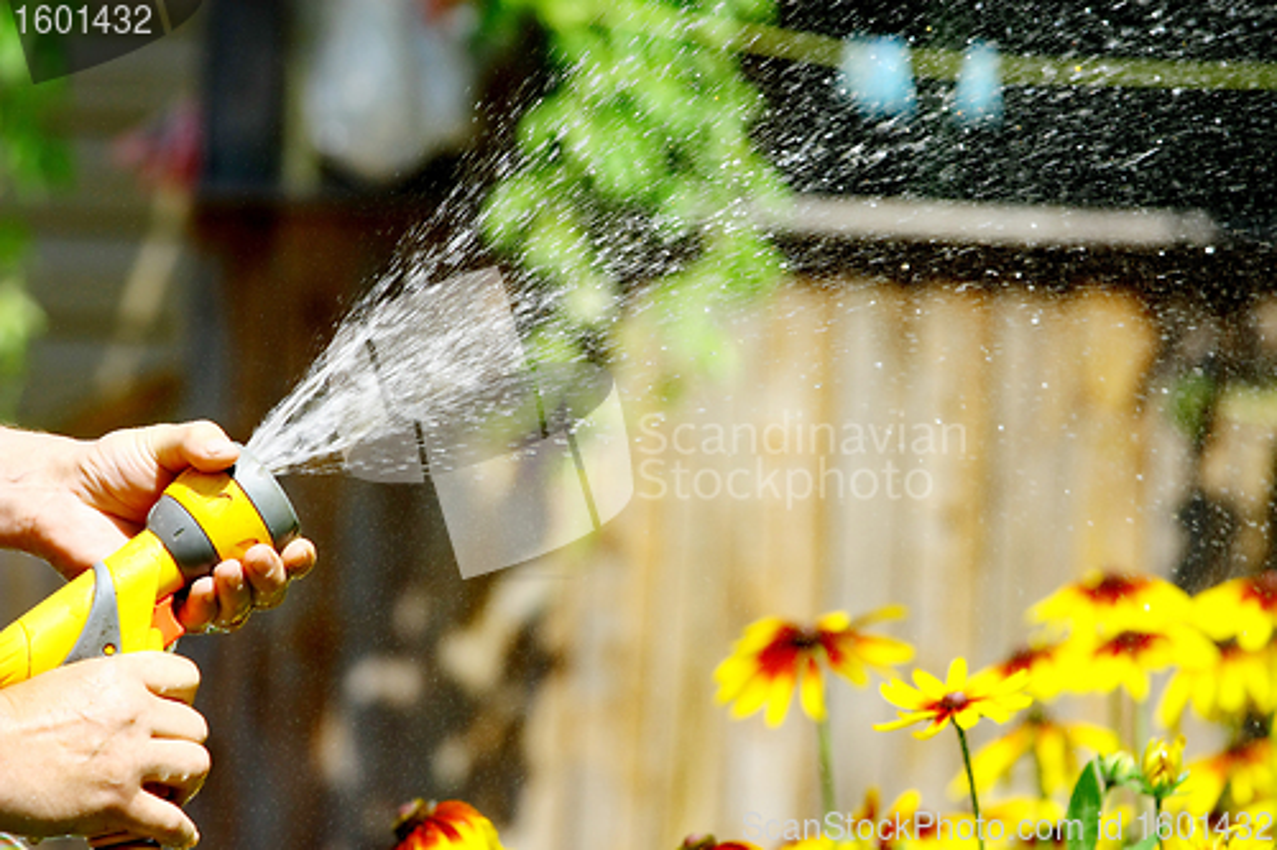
Prompt: Can you tell how far the gray rubber grip on nozzle near column 266, row 499 is from the camera, in millimetres?
Response: 677 millimeters

Prompt: Can you tell how far pixel column 1012, row 486 is from the camera, in millimetres?
Response: 1004 millimeters

Prompt: Can you tell how far pixel column 644, row 534 is from the camera, in millimetres?
Response: 1009 millimeters

Prompt: Can you tell how far pixel column 187, row 396 is from the camera, in millimetres?
Response: 1000 millimeters

Prompt: Can you tell how far pixel column 535, row 468 is from the camera, in millimetres?
Response: 999 millimeters

Prompt: Measure the straight-line distance from pixel column 1012, row 486 to the gray rubber grip on nozzle near column 266, row 499. I need it in millimetres.
Response: 538 millimeters

Prompt: distance pixel column 644, row 534 and pixel column 535, row 468
I need it in millimetres.
Response: 89 millimeters

